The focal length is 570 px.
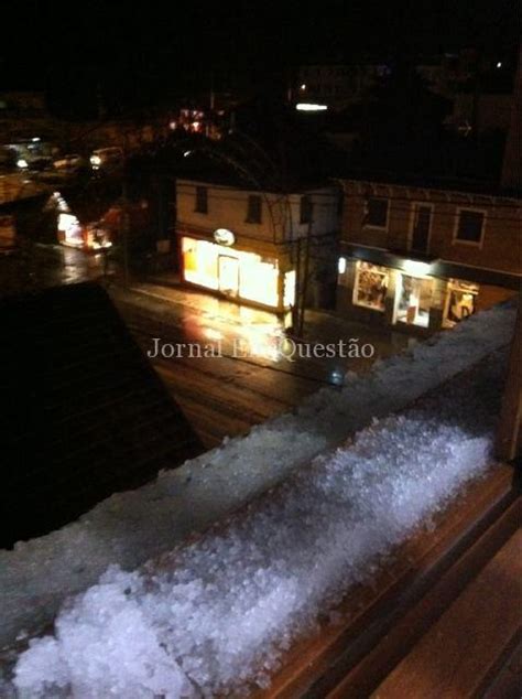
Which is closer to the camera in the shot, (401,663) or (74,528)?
(401,663)

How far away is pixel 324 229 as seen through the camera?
22562 millimetres

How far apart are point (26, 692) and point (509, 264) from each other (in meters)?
18.2

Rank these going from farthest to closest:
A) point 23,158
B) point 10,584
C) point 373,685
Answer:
point 23,158 > point 10,584 > point 373,685

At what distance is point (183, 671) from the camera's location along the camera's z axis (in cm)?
115

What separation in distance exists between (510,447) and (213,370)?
1572cm

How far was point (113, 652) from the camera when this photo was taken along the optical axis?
1.16 meters

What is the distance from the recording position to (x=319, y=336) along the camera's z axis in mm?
19328

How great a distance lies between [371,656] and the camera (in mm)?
1283

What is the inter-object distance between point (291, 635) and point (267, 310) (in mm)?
21130

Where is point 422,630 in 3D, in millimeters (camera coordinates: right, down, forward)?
(383, 665, 1351)

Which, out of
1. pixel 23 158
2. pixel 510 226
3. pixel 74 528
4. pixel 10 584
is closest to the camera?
pixel 10 584

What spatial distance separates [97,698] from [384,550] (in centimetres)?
79

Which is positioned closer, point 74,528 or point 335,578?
point 335,578

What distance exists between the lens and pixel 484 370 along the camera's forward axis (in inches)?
107

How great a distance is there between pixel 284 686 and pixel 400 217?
752 inches

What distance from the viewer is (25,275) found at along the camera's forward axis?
54.0 ft

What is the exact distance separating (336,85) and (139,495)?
40.6 meters

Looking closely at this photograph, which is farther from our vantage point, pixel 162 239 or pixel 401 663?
pixel 162 239

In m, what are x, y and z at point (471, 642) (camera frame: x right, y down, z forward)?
(0.49, 0.67, 1.31)

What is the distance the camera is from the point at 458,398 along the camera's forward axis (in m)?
2.40

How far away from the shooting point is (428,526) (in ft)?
5.35

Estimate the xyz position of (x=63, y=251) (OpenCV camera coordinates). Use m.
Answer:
(-9.65, -4.76, 27.80)
